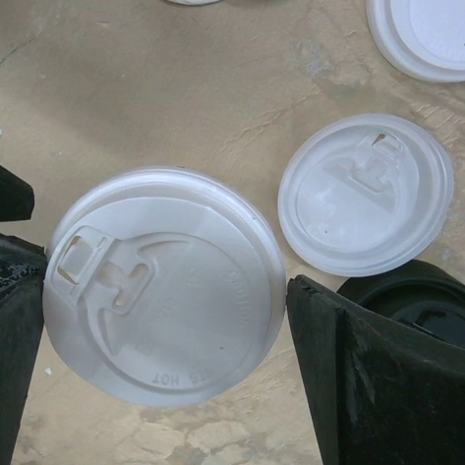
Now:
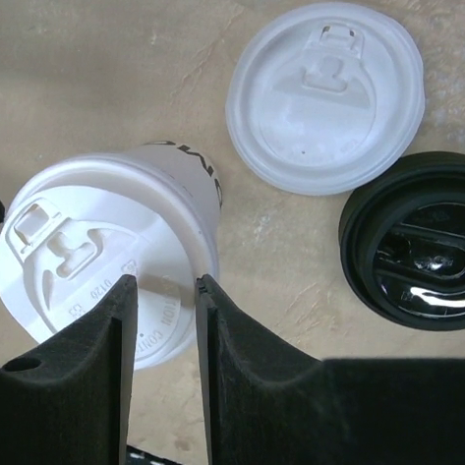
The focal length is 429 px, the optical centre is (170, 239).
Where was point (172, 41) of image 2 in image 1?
[246, 94]
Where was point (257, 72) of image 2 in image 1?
[315, 150]
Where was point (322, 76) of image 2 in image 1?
[368, 174]
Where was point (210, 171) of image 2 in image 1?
hidden
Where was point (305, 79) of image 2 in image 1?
[353, 171]
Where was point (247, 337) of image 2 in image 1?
on the gripper
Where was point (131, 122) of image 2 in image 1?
[175, 152]
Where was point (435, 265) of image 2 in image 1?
hidden
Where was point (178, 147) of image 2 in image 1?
hidden
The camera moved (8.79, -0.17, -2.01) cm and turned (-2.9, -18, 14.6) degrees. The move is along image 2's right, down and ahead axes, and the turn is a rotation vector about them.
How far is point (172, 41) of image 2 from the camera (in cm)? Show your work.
Same point in image 1: (246, 94)
Lens distortion: small
Corrected for the turn = (246, 94) rotated by (2.9, 18, -14.6) degrees = (351, 19)
Disparity in x = 351 - 172 = 179 px
Pixels from centre = 351 - 170 = 181 px
Depth = (focal length · move right - pixels from centre · move ahead) / disparity = (429 · 8.79 - 181 · (-2.01)) / 179 = (3770.91 - (-363.81)) / 179 = 4134.72 / 179 = 23.1 cm
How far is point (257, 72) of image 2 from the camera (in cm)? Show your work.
Same point in image 1: (315, 150)
Lens distortion: small
Corrected for the turn = (315, 150) rotated by (2.9, 18, -14.6) degrees = (454, 50)
Disparity in x = 454 - 257 = 197 px
Pixels from centre = 454 - 170 = 284 px
Depth = (focal length · move right - pixels from centre · move ahead) / disparity = (429 · 8.79 - 284 · (-2.01)) / 197 = (3770.91 - (-570.84)) / 197 = 4341.75 / 197 = 22.0 cm
